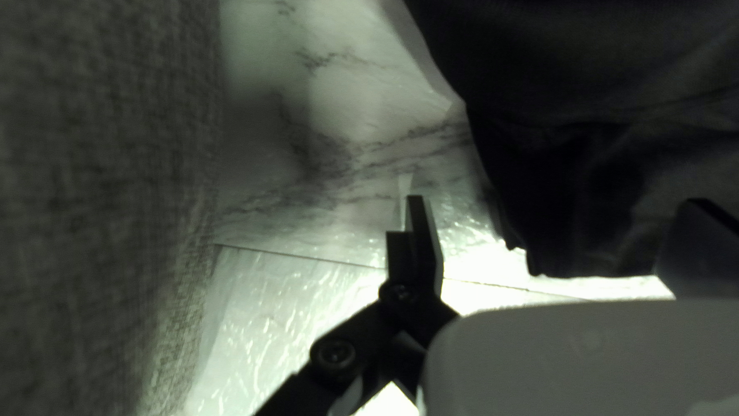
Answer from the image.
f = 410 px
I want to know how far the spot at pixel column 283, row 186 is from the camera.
around 0.147 meters
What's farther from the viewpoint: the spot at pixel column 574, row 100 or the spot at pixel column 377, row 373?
the spot at pixel column 574, row 100
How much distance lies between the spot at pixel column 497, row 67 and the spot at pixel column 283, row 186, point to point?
around 0.084 meters
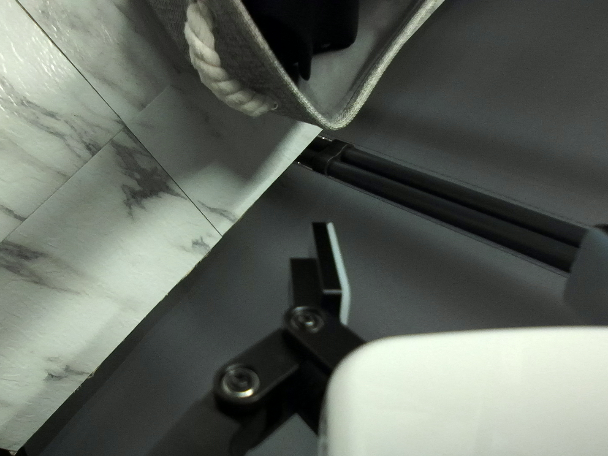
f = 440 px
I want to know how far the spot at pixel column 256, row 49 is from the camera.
around 0.270 meters
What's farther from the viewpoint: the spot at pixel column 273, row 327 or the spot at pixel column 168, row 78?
the spot at pixel column 273, row 327
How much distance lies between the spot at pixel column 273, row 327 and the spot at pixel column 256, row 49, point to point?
around 0.245 meters
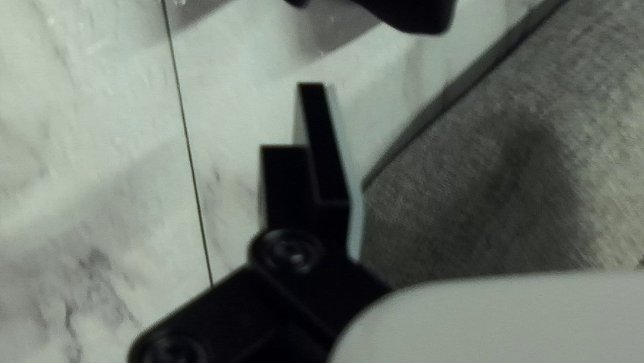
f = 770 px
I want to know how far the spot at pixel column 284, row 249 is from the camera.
around 0.109 meters
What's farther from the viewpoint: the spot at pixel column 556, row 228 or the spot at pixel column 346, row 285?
the spot at pixel column 556, row 228
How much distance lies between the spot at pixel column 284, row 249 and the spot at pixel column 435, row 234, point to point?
around 0.263 meters
